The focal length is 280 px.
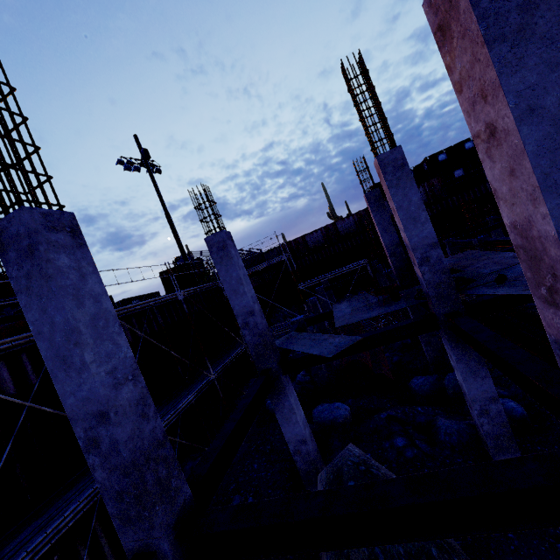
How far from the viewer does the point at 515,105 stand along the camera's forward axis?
1.93 m

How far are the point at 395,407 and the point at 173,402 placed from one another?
8.40m

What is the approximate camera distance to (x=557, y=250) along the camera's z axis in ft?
6.64

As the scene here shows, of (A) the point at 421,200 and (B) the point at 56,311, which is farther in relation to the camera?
(A) the point at 421,200

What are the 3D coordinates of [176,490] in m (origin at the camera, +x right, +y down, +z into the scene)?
(-1.31, 2.67, 3.55)

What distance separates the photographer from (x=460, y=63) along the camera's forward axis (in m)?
2.28

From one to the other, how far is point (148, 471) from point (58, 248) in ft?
9.23

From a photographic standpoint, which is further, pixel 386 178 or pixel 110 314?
pixel 386 178

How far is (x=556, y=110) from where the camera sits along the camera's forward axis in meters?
1.89

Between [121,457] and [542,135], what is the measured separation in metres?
4.84

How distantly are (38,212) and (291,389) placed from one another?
23.9 feet

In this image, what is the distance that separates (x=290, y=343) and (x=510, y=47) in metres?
8.69

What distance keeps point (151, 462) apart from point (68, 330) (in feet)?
6.06

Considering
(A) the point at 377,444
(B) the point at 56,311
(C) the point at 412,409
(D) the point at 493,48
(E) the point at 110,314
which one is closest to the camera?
(D) the point at 493,48

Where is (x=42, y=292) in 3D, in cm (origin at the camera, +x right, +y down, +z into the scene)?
(-267, 14, 314)

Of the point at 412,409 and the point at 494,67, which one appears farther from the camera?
the point at 412,409

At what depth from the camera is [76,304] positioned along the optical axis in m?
3.23

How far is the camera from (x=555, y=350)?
254 centimetres

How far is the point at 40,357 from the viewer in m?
7.98

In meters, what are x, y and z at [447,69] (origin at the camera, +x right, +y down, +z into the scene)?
(1.49, -1.87, 2.49)

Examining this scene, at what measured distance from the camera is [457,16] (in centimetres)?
210

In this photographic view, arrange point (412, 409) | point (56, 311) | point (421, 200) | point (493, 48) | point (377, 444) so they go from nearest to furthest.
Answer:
point (493, 48)
point (56, 311)
point (421, 200)
point (377, 444)
point (412, 409)

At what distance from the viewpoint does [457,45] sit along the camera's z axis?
2236 mm
